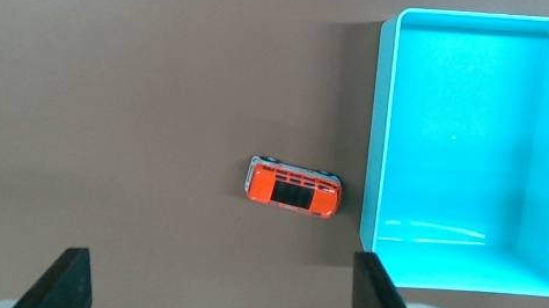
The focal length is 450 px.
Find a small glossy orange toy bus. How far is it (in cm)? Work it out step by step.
Position in the image: (277, 183)
Edge pixels: (247, 175), (339, 198)
Span in pixels = sqrt((339 - 247)^2 + (198 - 175)^2) = 95 px
Actual span ≈ 11.9 cm
Distance = focal length * actual span / span in pixels = 450 * 11.9 / 95 = 56.4 cm
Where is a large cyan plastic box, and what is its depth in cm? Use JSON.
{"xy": [490, 102], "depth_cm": 58.4}
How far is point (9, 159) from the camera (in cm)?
60.9
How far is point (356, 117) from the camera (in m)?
0.596
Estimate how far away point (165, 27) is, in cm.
58.2
